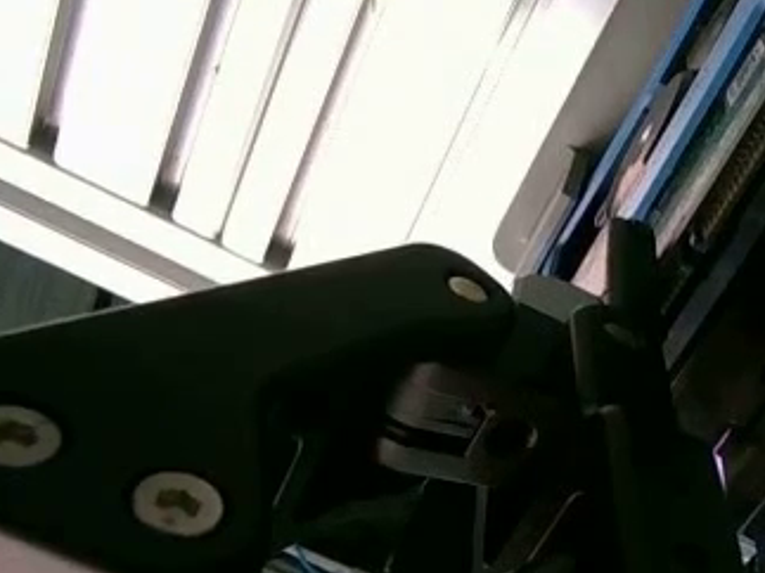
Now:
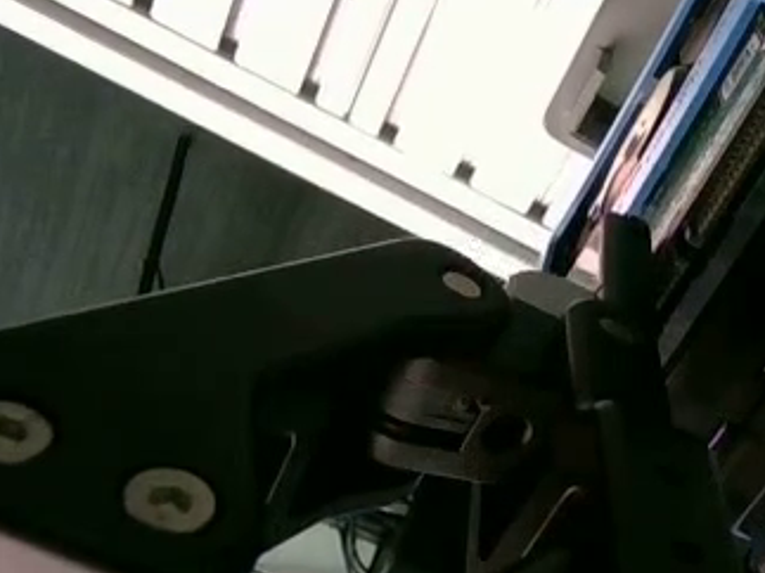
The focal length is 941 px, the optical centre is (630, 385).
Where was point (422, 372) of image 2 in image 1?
on the gripper
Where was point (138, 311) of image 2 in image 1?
on the gripper
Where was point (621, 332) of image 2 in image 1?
on the gripper
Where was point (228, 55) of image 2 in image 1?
[50, 145]
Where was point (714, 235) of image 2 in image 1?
moved
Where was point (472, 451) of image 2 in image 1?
on the gripper
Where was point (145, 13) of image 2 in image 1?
out of view
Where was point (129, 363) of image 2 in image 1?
on the gripper
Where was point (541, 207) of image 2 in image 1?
hidden
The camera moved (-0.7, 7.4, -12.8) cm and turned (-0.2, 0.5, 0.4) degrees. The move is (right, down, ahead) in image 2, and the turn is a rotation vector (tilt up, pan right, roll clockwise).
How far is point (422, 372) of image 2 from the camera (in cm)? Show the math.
Match in image 1: it moves with the camera, so can't triangulate
Estimated depth ≈ 10.5 cm
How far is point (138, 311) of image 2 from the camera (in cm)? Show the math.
Match in image 1: it moves with the camera, so can't triangulate
Estimated depth ≈ 8.6 cm
